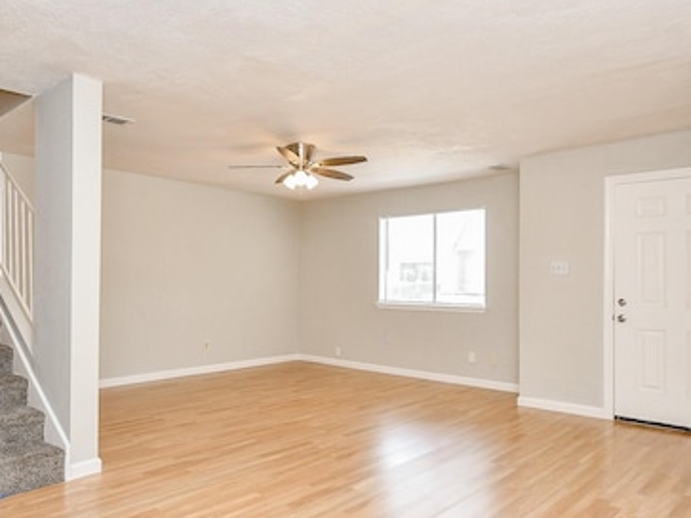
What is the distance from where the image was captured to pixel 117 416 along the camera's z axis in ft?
16.1

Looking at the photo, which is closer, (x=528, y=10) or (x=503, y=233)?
(x=528, y=10)

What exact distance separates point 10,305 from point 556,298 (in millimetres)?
4751

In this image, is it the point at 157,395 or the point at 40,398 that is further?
the point at 157,395

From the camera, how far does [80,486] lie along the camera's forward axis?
3.26m

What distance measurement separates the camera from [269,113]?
417 cm

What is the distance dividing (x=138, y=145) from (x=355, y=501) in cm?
374

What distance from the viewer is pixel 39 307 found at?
366cm

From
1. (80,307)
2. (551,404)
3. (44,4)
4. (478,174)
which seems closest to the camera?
(44,4)

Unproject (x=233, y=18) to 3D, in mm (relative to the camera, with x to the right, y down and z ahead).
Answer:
(-542, -1150, 2647)

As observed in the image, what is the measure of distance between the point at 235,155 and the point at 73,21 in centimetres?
288

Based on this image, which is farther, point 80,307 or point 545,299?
point 545,299

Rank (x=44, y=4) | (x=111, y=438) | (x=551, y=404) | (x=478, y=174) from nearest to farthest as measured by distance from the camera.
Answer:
1. (x=44, y=4)
2. (x=111, y=438)
3. (x=551, y=404)
4. (x=478, y=174)

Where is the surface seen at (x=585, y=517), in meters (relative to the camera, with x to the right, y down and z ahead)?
(1.26, 1.37, 3.02)

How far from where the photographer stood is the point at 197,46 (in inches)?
117

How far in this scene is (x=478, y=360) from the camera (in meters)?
6.69

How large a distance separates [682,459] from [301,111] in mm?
3660

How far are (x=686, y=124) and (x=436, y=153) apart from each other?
6.61 feet

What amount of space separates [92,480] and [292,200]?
564 cm

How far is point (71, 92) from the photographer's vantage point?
3405 millimetres

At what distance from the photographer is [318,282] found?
27.6ft

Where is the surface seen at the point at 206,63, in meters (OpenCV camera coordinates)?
(-0.81, -1.13, 3.20)

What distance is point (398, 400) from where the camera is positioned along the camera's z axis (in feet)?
19.2
